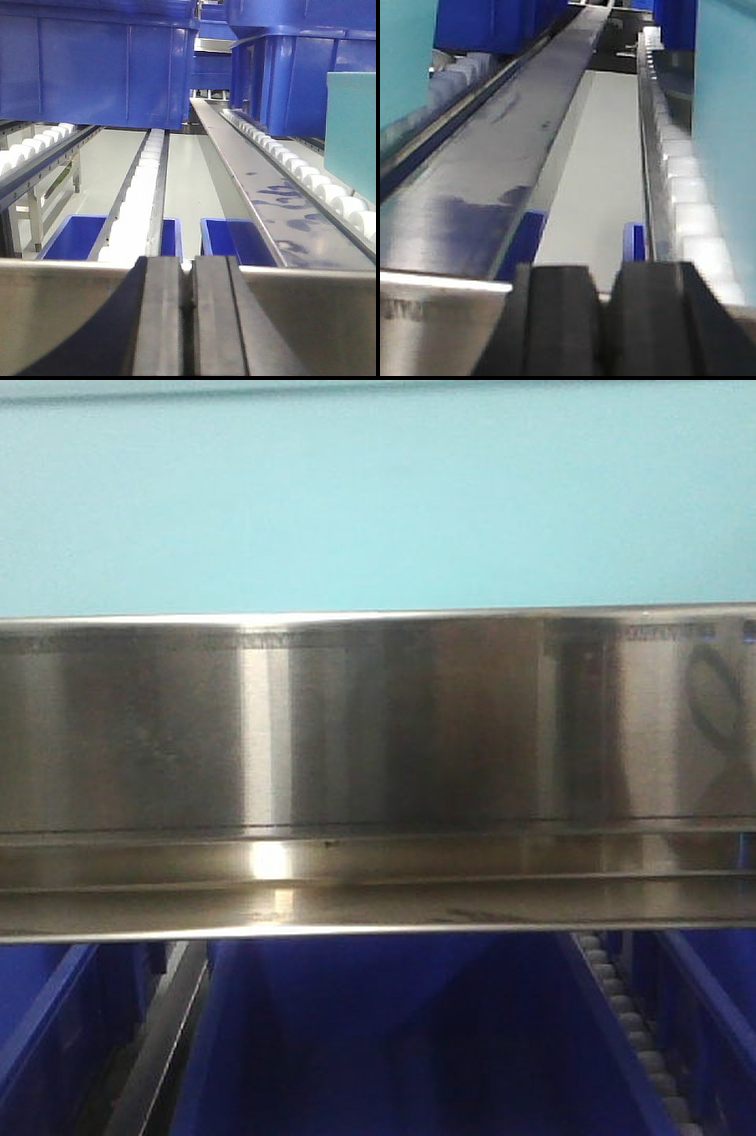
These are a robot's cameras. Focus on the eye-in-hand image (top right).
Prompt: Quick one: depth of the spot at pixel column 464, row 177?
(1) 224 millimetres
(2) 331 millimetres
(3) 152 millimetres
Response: (2)

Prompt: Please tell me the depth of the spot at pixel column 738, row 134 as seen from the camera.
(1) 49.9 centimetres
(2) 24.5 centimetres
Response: (2)

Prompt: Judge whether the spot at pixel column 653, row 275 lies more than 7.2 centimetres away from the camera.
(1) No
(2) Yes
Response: (2)

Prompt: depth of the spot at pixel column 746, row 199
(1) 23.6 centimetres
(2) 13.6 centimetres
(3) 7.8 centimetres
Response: (1)

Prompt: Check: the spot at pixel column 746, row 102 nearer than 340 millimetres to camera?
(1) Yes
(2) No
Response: (1)

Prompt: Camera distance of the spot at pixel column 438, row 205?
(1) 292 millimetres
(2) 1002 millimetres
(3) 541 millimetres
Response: (1)

